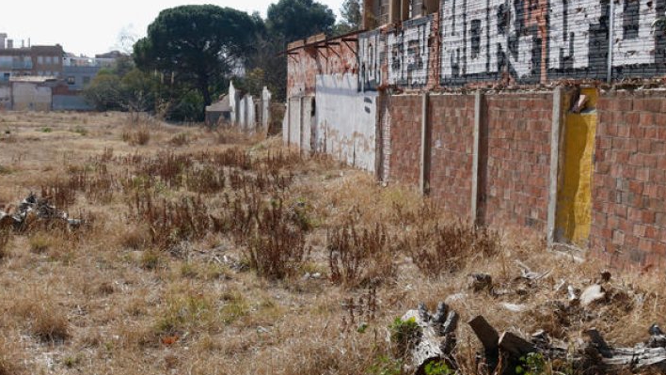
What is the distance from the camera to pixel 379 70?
1692cm

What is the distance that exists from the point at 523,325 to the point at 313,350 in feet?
5.65

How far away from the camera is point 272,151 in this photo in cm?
2478

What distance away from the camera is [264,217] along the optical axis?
11297mm

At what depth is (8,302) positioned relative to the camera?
719cm

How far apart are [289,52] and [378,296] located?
21.5 meters

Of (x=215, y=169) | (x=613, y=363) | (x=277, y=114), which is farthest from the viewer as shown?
(x=277, y=114)

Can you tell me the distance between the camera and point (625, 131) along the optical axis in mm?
8042

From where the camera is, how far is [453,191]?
12.4 meters

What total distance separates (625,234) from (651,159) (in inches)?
33.1

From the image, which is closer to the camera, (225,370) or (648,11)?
(225,370)

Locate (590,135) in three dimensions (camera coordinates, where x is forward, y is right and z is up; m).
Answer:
(8.77, 2.77, 0.57)

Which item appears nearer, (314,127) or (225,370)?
(225,370)

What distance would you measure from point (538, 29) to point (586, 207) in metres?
2.59

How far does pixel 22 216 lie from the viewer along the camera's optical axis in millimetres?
11197

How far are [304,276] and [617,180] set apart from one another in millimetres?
3369

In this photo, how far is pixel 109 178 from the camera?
16694 mm

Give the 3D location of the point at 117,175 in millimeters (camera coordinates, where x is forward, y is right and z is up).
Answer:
(17303, -4868, 270)

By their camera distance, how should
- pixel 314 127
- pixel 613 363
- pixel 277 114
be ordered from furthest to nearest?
pixel 277 114 > pixel 314 127 > pixel 613 363

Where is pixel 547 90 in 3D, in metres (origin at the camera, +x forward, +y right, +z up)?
(9.74, 2.58, 1.18)

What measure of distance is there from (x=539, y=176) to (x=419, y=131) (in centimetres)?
443

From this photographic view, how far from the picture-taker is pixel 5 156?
2307cm

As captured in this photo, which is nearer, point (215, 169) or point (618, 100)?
point (618, 100)
